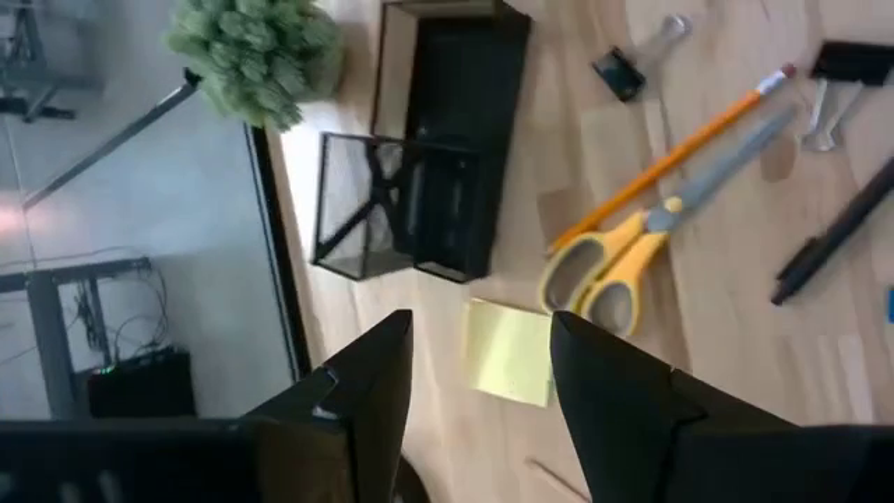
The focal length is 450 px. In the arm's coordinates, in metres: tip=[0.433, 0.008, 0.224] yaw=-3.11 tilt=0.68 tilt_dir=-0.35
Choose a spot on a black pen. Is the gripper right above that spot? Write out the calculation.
Black pen: at (808, 260)
Spot straight below the gripper: (679, 252)
Error right in the picture ≈ 0.067 m
Error up in the picture ≈ -0.001 m
Picture right, in the arm's axes = (cos(yaw), sin(yaw)) = (cos(-3.11), sin(-3.11)) = (-1.000, -0.032)
Picture up, in the arm's axes = (-sin(yaw), cos(yaw)) = (0.032, -1.000)
Move = error right × picture right + error up × picture up = 0.067 × (-1.000, -0.032) + (-0.001) × (0.032, -1.000) = (-0.067, -0.001) m
Target = tip + move = (0.433, 0.008) + (-0.067, -0.001) = (0.366, 0.007) m
Distance to move = √((-0.067)² + (-0.001)²) = 0.067 m
Lined up (within 0.02 m)? 0.067 ≥ 0.02, so no
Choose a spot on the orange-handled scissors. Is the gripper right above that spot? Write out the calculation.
Orange-handled scissors: at (594, 270)
Spot straight below the gripper: (679, 252)
Error right in the picture ≈ -0.055 m
Error up in the picture ≈ -0.016 m
Picture right, in the arm's axes = (cos(yaw), sin(yaw)) = (cos(-3.11), sin(-3.11)) = (-1.000, -0.032)
Picture up, in the arm's axes = (-sin(yaw), cos(yaw)) = (0.032, -1.000)
Move = error right × picture right + error up × picture up = -0.055 × (-1.000, -0.032) + (-0.016) × (0.032, -1.000) = (0.054, 0.018) m
Target = tip + move = (0.433, 0.008) + (0.054, 0.018) = (0.487, 0.026) m
Distance to move = √(0.054² + 0.018²) = 0.057 m
Lined up (within 0.02 m)? 0.057 ≥ 0.02, so no
